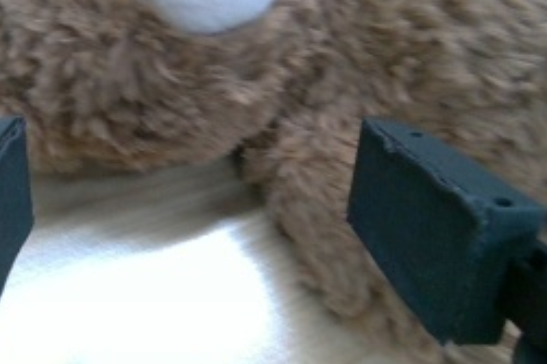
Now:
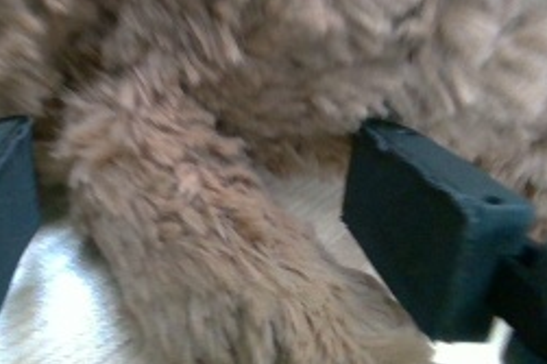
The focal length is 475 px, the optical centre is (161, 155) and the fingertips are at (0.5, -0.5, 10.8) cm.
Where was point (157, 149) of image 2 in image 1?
[343, 155]
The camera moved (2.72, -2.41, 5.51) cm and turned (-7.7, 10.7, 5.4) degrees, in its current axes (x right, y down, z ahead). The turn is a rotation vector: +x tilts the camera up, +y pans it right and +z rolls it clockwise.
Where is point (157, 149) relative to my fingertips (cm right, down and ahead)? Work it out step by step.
Same point in image 1: (343, 155)
Lens distortion: small
Without the rotation = (343, 155) rotated by (7.7, -10.7, -5.4) degrees = (245, 80)
Shift in x = 245 - 157 = 88 px
Pixels from centre = 245 - 161 = 84 px
Depth = (focal length × move right - pixels from centre × move ahead) / shift = (475 × 2.72 - 84 × 5.51) / 88 = (1292 - 462.84) / 88 = 829.16 / 88 = 9.4 cm
Right of the camera = (x - centre x) × depth / focal length = (157 - 161) × 9.4 / 475 = -0.1 cm
Down from the camera = (y - centre y) × depth / focal length = (149 - 155) × 9.4 / 475 = -0.1 cm
From the fingertips = (right, down, depth) - fingertips = (-0.1, -0.1, 9.4) - (0.5, -0.5, 10.8) = (-0.6, 0.4, -1.4) cm
Between the fingers? yes
